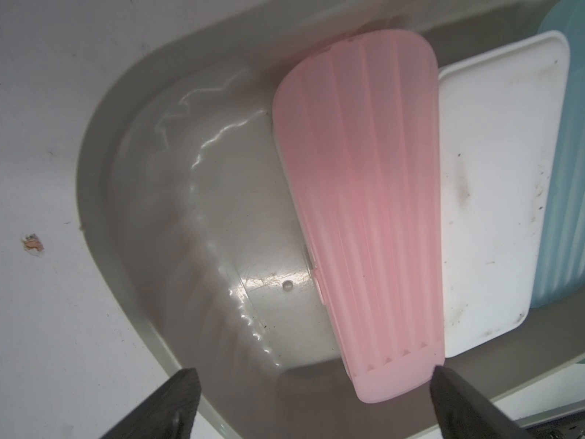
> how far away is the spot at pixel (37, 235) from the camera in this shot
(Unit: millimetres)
137
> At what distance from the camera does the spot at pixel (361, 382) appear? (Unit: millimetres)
184
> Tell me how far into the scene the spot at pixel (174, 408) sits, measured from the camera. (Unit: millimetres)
77
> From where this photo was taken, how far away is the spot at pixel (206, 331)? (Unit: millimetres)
152
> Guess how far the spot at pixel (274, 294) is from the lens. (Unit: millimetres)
189
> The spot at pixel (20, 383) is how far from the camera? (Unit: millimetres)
167
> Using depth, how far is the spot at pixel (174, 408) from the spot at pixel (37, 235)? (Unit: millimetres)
133
